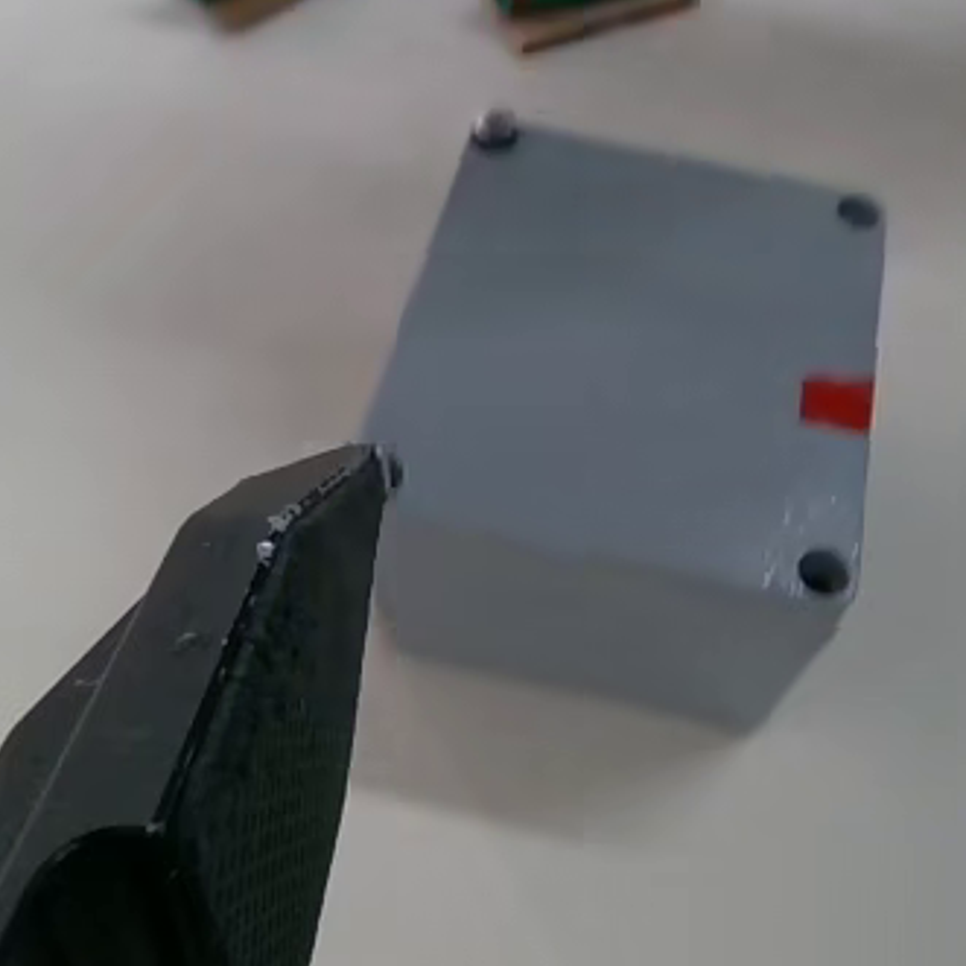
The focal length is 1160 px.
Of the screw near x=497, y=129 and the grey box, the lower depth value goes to the grey box.
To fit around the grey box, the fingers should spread 0.070 m.
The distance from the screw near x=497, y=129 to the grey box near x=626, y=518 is 0.073 m.
